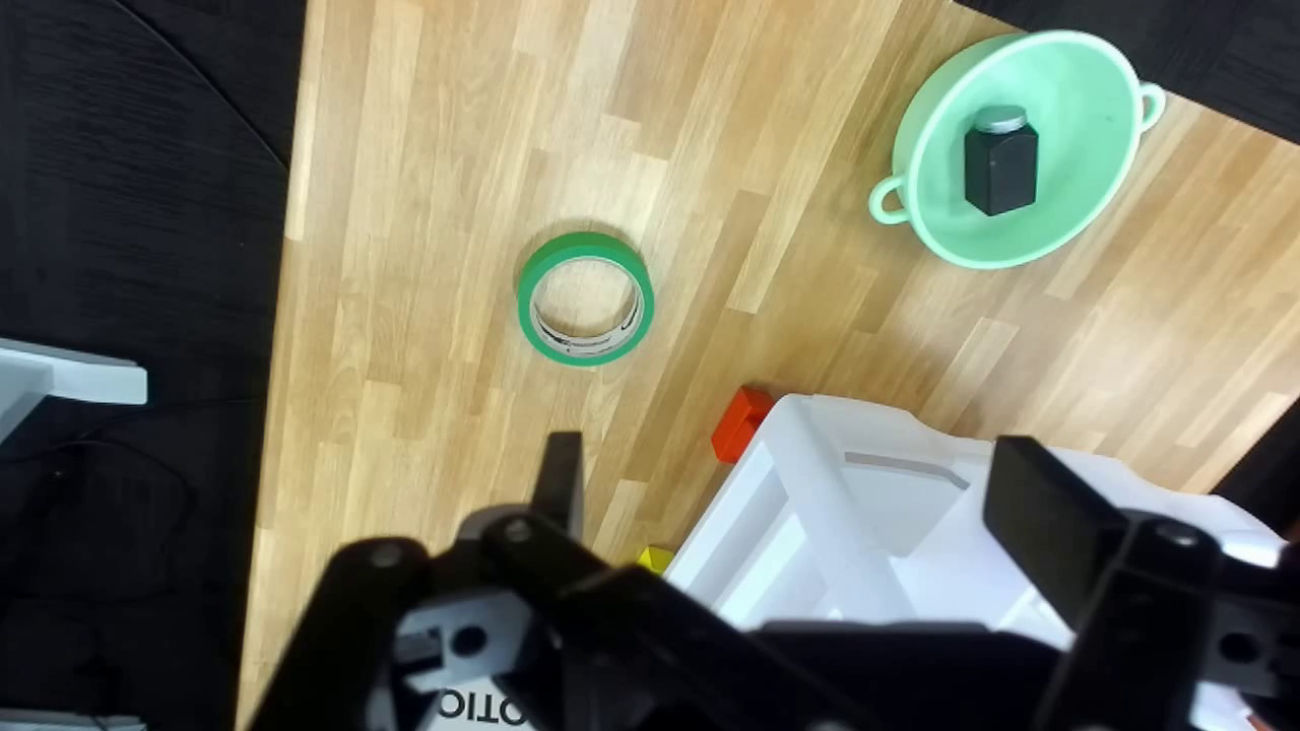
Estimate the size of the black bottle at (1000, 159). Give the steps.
True span ≈ 7.3 cm
Edges: (1000, 106), (1002, 213)
Apparent span = √((1002 − 1000)² + (213 − 106)²) = 107 px
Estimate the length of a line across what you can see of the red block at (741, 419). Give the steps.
True span ≈ 7.0 cm
Edges: (717, 458), (759, 391)
Apparent span = √((759 − 717)² + (458 − 391)²) = 79 px
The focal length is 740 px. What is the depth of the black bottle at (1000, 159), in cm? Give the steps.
Depth = focal length × true span ÷ apparent span = 740 × 7.3 ÷ 107 = 50.5 cm
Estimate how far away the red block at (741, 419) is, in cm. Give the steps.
Depth = focal length × true span ÷ apparent span = 740 × 7.0 ÷ 79 = 65.6 cm
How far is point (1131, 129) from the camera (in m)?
0.492
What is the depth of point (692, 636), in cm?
8.6
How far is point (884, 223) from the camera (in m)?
0.518
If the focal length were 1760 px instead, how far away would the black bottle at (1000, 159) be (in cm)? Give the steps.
Depth = focal length × true span ÷ apparent span = 1760 × 7.3 ÷ 107 = 120.1 cm
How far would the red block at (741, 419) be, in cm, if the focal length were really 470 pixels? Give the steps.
Depth = focal length × true span ÷ apparent span = 470 × 7.0 ÷ 79 = 41.6 cm
